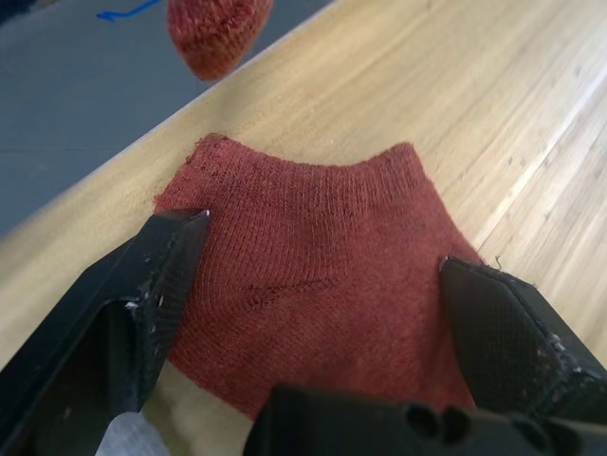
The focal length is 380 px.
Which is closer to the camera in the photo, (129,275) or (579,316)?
(129,275)

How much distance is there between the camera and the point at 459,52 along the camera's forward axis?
0.499 feet

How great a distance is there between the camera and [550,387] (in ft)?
0.211

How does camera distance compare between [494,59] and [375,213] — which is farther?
[494,59]

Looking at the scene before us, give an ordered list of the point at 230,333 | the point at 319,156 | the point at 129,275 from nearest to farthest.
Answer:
the point at 129,275 < the point at 230,333 < the point at 319,156

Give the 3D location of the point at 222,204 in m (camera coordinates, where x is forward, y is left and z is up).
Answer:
(0.107, 0.022, 0.007)

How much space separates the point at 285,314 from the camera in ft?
0.307

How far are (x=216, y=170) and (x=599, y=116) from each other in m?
0.150

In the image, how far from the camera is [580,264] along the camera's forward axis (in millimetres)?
124

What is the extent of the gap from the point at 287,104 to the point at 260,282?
0.230 ft

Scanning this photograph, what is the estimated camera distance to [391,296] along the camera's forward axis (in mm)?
99

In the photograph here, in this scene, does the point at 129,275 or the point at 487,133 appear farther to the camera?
the point at 487,133

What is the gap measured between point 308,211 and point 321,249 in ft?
0.041

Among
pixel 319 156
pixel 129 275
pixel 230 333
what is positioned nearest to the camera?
pixel 129 275

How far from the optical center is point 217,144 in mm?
119

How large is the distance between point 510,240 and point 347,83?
8.1cm

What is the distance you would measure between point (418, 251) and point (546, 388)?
0.048m

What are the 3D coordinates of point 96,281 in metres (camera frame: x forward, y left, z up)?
(0.064, 0.035, -0.009)

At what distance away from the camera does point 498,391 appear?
76mm

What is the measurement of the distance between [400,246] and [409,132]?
5.1 cm

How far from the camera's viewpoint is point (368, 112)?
5.41 inches

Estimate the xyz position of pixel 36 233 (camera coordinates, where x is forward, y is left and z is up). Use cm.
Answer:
(10.8, 7.6, -0.1)

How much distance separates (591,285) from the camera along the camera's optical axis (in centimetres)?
12.2
